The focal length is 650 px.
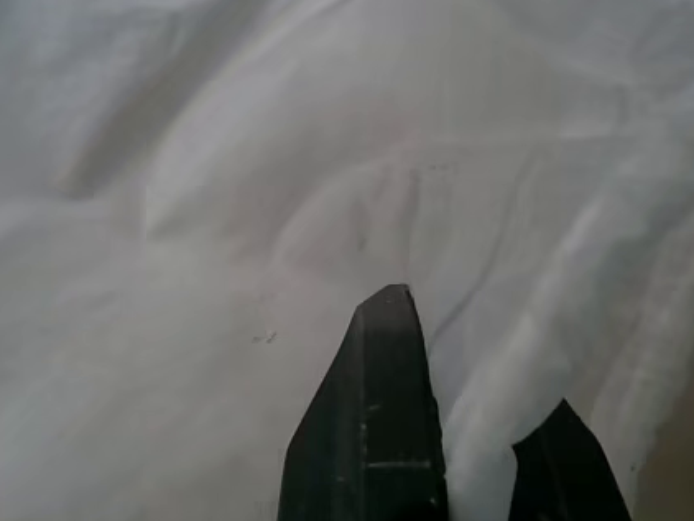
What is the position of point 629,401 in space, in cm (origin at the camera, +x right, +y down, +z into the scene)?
(3.4, 1.7, 7.8)

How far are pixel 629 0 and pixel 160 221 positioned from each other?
95mm

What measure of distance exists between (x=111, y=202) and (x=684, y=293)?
105 millimetres

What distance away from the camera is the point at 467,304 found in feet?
0.247

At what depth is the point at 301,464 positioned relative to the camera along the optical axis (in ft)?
0.205

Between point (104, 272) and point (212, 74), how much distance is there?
0.188ft

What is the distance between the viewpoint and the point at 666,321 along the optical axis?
0.081m

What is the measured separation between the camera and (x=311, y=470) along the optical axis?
0.061m

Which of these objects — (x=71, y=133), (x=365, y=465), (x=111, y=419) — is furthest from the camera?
(x=71, y=133)

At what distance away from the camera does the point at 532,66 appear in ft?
0.378

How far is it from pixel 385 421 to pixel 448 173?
5.8cm

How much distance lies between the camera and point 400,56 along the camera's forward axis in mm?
129

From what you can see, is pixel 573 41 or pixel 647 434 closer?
pixel 647 434

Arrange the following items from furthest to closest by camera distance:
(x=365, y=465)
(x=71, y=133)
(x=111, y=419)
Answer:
1. (x=71, y=133)
2. (x=111, y=419)
3. (x=365, y=465)

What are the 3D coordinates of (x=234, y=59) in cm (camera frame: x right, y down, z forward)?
(-2.6, -4.7, 15.2)

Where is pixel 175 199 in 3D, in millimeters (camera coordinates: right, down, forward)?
(-34, -12, 129)

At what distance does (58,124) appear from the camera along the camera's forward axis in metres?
0.139

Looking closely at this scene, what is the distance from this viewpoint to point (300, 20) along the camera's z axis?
5.88 inches

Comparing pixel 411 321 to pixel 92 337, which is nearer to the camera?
pixel 411 321

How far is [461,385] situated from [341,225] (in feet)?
0.178

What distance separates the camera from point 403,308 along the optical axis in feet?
0.242

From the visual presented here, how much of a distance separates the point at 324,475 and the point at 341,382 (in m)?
0.012
